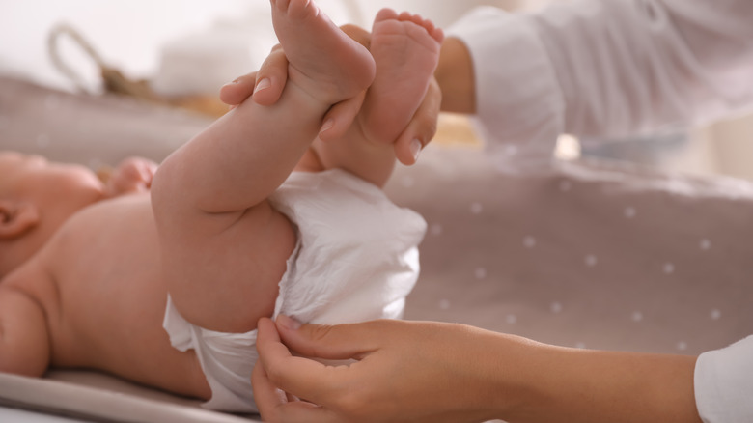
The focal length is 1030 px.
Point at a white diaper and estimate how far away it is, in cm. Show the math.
Position in the image: (318, 273)
Edge pixels: (204, 405), (395, 206)
Size in pixels = sqrt((395 - 204)^2 + (405 - 206)^2) = 276 px
Real size: about 17.0 cm
Depth = focal length * real size / size in pixels = 1030 * 17.0 / 276 = 63.4 cm
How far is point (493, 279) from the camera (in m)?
0.836
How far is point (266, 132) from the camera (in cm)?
55.8
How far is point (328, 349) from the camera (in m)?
0.593
